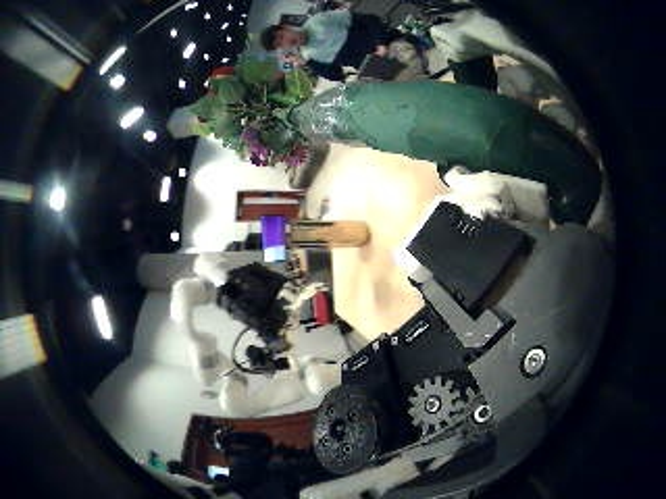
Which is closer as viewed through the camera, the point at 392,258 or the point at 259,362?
the point at 259,362

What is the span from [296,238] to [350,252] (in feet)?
0.999

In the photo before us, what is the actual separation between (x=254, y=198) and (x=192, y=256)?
219.2 cm

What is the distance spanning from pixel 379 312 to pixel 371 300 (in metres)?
0.060

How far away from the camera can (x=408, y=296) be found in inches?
15.77

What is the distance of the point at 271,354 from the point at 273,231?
2024 millimetres

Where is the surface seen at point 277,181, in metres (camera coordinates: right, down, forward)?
(-1.418, -1.764, 4.058)

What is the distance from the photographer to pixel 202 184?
10.995ft

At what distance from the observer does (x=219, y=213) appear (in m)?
3.496

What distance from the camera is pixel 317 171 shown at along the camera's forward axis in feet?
10.420

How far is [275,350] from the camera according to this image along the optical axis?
24.7cm

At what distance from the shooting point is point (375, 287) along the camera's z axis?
1.793ft

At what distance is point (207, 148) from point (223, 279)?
5412 millimetres

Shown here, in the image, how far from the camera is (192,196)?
10.633ft

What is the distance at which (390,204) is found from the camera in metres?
0.464

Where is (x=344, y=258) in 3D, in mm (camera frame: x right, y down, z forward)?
(75, 65, 772)

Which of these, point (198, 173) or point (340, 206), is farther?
point (198, 173)

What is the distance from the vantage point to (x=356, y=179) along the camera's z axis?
0.632 meters

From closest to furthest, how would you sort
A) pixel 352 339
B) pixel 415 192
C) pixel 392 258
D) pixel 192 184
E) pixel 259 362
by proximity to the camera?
pixel 259 362, pixel 415 192, pixel 392 258, pixel 352 339, pixel 192 184

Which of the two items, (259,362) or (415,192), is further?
(415,192)

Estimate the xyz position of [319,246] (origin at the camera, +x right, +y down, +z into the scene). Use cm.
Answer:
(-3.2, 0.2, 52.3)

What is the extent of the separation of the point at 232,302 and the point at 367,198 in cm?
53.8

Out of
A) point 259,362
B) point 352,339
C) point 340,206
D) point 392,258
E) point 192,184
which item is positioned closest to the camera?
point 259,362
